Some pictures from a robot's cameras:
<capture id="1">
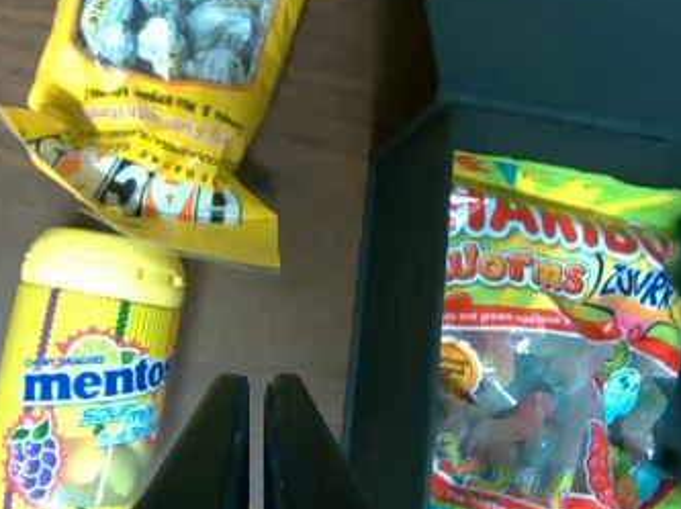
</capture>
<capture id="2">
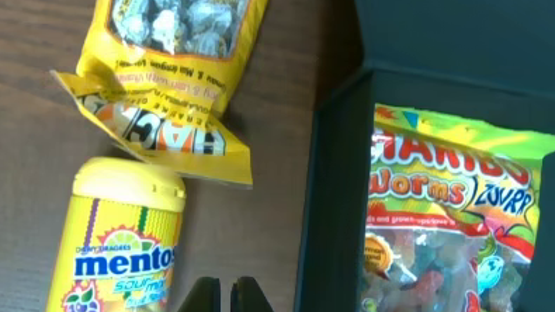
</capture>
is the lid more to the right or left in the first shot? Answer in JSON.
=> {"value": "left"}
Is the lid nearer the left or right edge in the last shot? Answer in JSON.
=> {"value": "left"}
